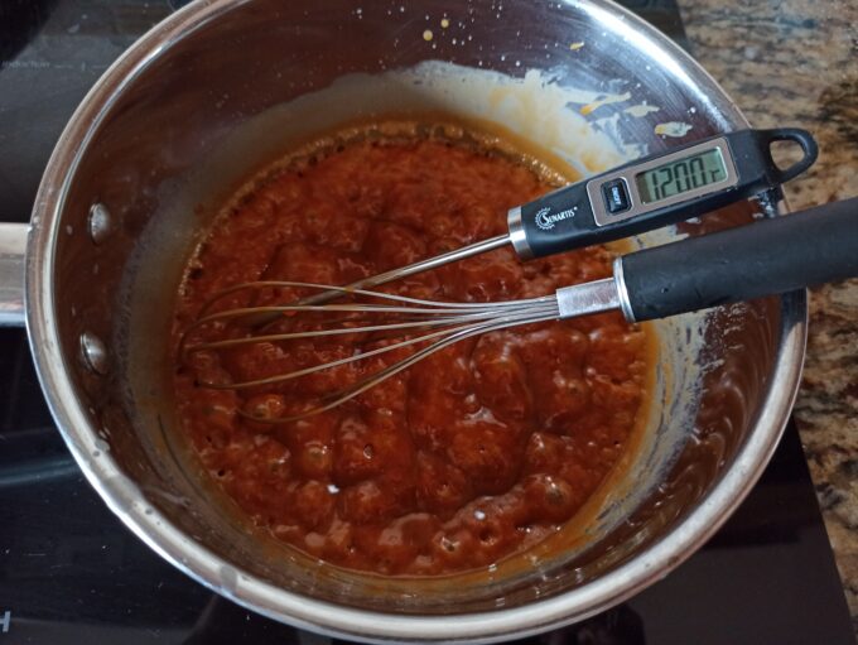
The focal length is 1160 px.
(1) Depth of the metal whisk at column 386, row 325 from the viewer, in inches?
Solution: Close to 14 in.
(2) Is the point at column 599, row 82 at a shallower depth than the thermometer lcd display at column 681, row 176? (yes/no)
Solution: no
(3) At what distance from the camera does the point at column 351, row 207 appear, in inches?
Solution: Approximately 16 in.
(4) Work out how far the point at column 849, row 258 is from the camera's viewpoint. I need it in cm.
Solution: Around 29 cm.
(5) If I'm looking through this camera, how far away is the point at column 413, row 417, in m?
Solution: Roughly 0.35 m.
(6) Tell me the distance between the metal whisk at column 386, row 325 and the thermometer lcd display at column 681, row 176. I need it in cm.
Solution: Around 10 cm, point to point.
